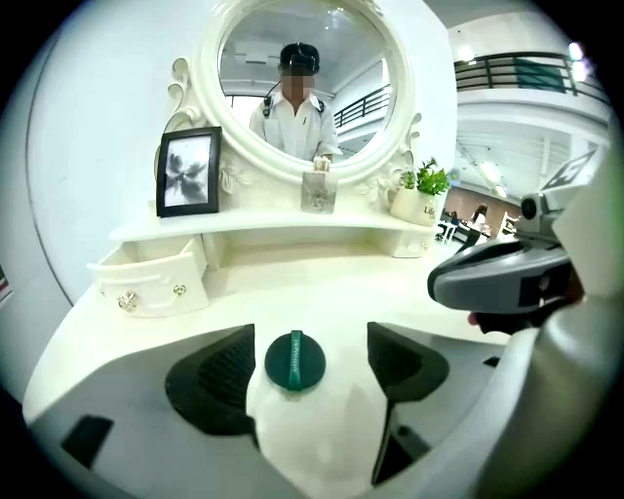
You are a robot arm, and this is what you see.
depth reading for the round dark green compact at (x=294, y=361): 105mm
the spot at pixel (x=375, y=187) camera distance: 375mm
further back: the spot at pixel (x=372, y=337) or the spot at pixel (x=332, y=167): The spot at pixel (x=332, y=167)
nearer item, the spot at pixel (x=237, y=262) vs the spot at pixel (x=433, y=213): The spot at pixel (x=237, y=262)
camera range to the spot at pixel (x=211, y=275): 222mm
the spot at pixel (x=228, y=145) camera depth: 227mm
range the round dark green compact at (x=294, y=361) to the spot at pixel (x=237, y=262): 220mm
